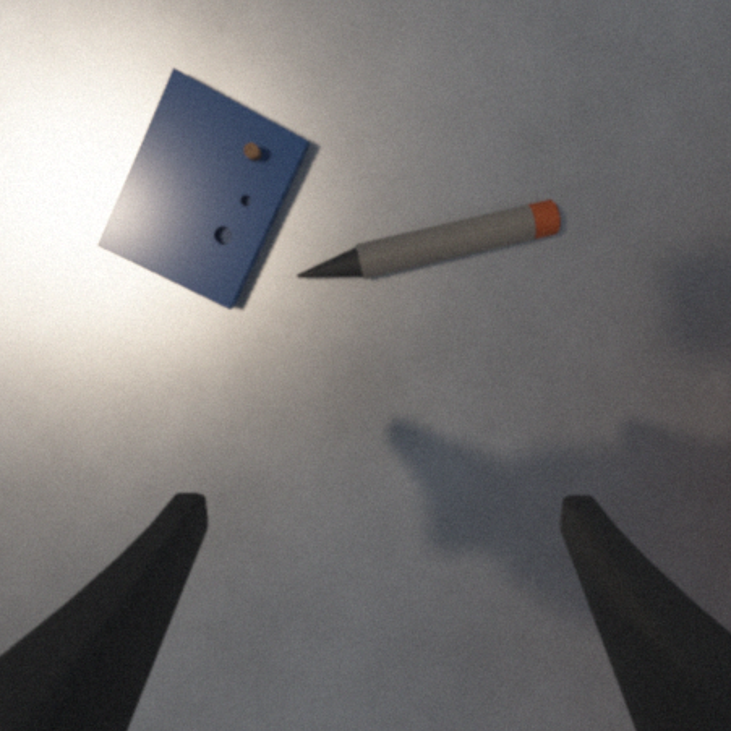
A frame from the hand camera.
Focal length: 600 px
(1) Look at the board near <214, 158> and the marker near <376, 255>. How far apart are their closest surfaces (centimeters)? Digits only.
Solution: 1.8
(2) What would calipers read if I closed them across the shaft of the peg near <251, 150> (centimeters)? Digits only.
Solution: 0.5
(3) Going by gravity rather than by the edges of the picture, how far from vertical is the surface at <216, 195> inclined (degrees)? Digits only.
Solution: 90
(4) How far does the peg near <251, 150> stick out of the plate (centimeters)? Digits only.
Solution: 0.8
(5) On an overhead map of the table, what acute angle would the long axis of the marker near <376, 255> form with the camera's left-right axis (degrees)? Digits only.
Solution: 13
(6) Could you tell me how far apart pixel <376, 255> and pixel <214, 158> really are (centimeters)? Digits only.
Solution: 7.2
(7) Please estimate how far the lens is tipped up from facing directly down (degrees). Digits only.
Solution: 11
